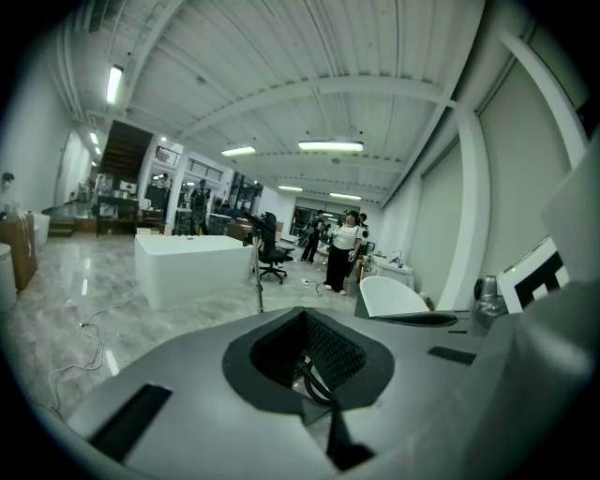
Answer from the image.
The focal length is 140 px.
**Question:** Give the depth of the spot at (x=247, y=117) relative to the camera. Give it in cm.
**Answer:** 216 cm

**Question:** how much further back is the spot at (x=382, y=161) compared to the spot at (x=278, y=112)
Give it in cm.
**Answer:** 69 cm

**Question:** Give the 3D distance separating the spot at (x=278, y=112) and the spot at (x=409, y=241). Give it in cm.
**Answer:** 328 cm

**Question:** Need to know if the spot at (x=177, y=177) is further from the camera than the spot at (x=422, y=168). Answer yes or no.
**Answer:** Yes

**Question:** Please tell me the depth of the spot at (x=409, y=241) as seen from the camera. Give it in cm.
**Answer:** 228 cm

